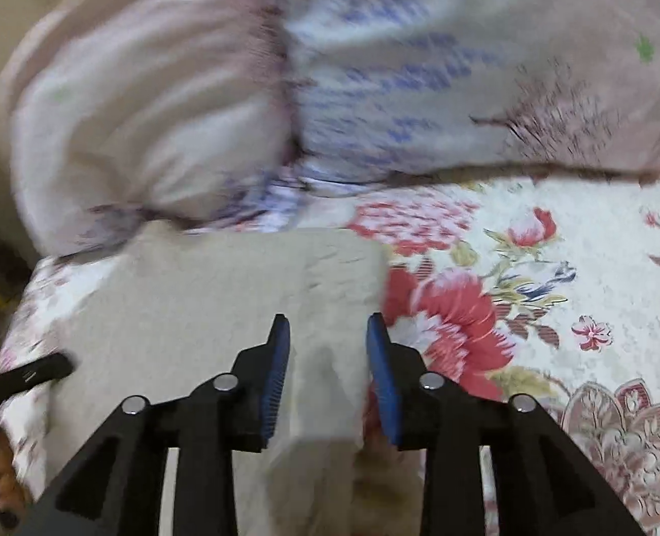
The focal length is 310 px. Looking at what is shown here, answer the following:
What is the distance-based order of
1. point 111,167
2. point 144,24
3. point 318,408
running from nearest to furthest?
point 318,408 → point 144,24 → point 111,167

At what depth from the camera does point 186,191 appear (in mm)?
252

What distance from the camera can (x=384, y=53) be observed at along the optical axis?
0.173m

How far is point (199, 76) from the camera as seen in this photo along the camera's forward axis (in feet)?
0.673

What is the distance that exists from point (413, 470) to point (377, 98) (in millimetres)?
232

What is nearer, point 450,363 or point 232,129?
point 450,363

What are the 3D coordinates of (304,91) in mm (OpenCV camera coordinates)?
(-21, -141, 220)

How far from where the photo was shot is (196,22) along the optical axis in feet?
0.584

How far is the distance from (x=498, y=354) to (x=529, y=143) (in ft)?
0.513

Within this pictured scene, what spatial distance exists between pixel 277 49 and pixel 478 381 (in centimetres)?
28.9

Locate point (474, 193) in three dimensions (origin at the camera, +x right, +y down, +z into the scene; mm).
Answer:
(118, -59, 230)

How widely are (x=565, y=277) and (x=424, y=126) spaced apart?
0.149 metres

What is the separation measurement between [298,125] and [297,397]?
220mm

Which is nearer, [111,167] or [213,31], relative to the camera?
[213,31]

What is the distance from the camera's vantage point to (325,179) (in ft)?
0.870

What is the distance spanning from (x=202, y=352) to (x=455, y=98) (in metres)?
0.235

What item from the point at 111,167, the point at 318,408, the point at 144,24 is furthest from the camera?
the point at 111,167

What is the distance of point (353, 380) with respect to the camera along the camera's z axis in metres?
0.133

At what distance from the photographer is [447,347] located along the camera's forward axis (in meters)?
0.174

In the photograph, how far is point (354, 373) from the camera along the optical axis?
13.5 cm

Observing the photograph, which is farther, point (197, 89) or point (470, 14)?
point (197, 89)

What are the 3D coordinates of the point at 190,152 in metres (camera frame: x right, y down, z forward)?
(-0.121, -0.098, 0.236)

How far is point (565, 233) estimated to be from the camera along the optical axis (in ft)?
0.602
